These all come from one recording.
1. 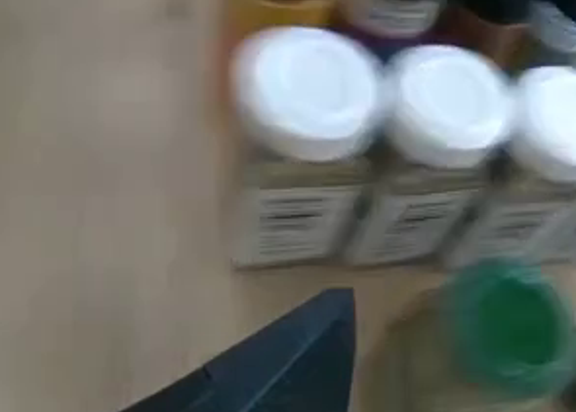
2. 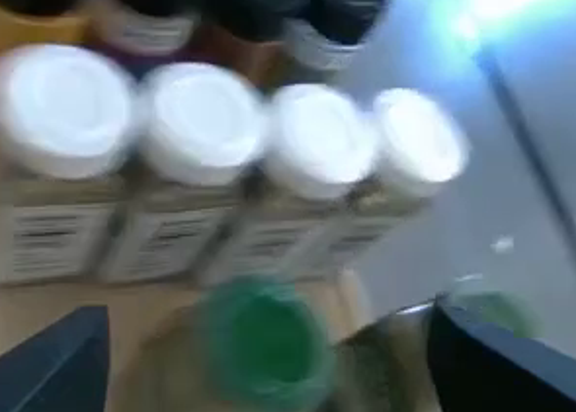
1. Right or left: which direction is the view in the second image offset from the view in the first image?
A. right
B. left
A
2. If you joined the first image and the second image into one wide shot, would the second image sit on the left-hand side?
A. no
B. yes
A
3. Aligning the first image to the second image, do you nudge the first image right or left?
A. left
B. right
A
